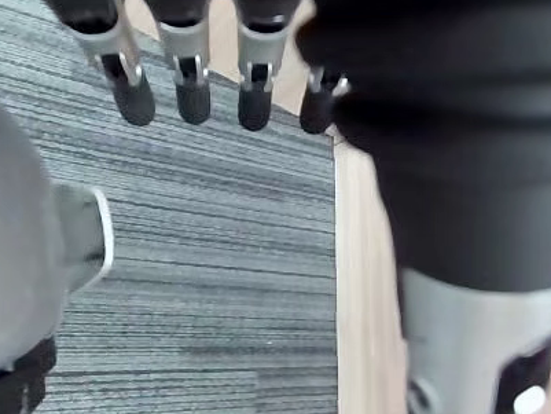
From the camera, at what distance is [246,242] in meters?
0.50

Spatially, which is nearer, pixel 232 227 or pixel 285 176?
pixel 232 227

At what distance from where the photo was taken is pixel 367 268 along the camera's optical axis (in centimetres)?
52.4

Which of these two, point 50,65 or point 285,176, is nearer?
point 50,65

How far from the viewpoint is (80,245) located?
121 mm

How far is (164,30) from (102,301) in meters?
0.35

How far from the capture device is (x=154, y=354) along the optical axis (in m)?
0.42

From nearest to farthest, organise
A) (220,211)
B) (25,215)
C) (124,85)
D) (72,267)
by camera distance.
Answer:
1. (25,215)
2. (72,267)
3. (124,85)
4. (220,211)

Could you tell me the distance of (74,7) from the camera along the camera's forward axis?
8.7cm

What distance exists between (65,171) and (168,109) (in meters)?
0.14

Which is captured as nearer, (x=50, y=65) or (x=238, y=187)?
(x=50, y=65)

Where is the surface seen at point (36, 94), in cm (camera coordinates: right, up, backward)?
(-24.4, 11.5, -41.1)

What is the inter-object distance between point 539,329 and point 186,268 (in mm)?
427

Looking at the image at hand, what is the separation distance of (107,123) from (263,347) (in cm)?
30.7

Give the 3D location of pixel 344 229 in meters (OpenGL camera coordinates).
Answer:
(0.091, -0.029, -0.560)

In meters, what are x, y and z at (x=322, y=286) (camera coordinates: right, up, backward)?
(0.060, -0.103, -0.542)

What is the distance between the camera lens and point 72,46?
0.44 meters

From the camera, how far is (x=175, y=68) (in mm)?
143

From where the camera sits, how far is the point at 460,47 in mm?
42

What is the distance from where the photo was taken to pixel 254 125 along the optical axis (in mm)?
170

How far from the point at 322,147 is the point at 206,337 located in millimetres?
301

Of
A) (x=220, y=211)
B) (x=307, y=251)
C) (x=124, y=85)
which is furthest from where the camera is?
(x=307, y=251)
